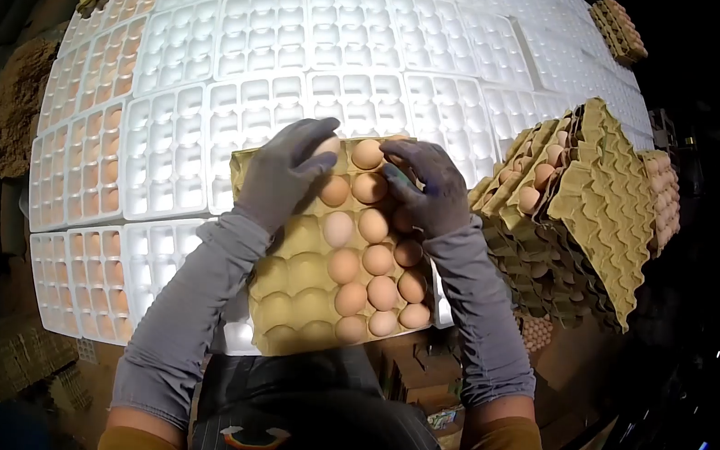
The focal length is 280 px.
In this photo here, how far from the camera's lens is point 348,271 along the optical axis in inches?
14.66

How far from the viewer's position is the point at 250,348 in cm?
43.1

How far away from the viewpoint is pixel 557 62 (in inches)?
23.14

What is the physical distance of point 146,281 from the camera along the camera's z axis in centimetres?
41.0

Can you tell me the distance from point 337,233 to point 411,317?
16.6cm

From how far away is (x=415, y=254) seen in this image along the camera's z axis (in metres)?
0.39

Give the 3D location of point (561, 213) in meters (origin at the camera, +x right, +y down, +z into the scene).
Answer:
(0.249, -0.012, 0.281)

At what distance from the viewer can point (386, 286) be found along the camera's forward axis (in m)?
0.38

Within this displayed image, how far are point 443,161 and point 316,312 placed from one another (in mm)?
259

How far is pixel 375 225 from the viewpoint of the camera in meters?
0.38

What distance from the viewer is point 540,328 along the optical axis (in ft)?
4.57

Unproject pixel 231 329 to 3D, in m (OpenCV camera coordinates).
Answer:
(-0.240, 0.201, 0.464)

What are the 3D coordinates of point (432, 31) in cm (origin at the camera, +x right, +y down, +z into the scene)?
(17.0, -42.8, 50.3)

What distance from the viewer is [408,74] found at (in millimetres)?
486

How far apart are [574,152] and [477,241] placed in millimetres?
224
